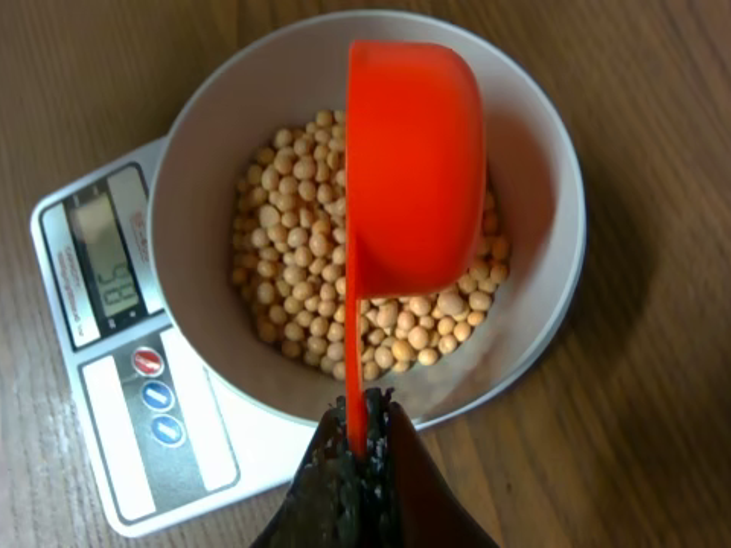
Query: How far is pixel (107,317) from where the picture was taken? Tell me briefly.
Result: Approximately 8.1 inches.
Query: Next: pixel (689,213) or pixel (552,212), which is closer to the camera? Answer in a sentence.
Result: It's pixel (552,212).
Query: Estimate the camera's range to pixel (567,515). Tell me briefly.
Result: Depth: 7.7 inches.
Query: What is the distance between the camera and pixel (67,248)? Tell me briefly.
Result: About 8.4 inches.
